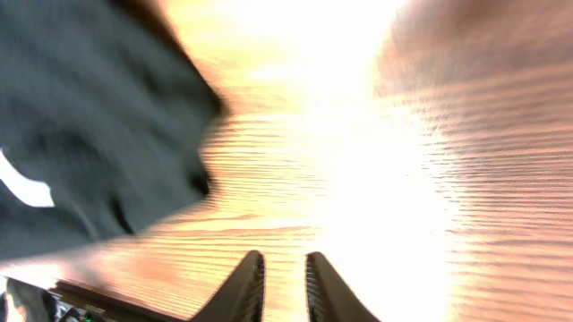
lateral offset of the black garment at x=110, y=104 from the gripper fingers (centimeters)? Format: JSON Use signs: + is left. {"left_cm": 10.7}
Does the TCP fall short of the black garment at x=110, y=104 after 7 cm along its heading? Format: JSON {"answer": true}
